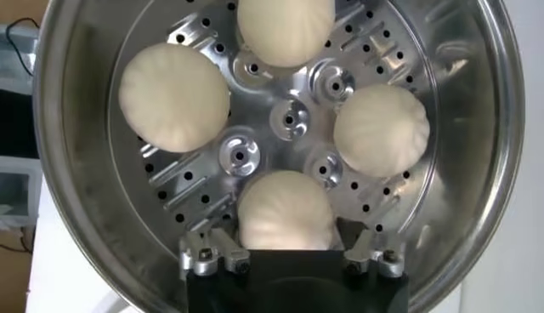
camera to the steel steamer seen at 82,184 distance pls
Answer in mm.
Measured from the camera, the steel steamer seen at 82,184 is 155 mm away.
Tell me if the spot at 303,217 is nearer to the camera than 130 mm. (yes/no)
no
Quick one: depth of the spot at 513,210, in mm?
The spot at 513,210 sits 426 mm from the camera.
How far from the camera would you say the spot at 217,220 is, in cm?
The spot at 217,220 has a depth from the camera of 22.6 cm.
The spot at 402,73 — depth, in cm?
Measured from the camera, the spot at 402,73 is 23.9 cm away.
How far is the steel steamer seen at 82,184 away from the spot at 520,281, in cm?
The spot at 520,281 lies at a distance from the steel steamer seen at 82,184 of about 57.2 cm.
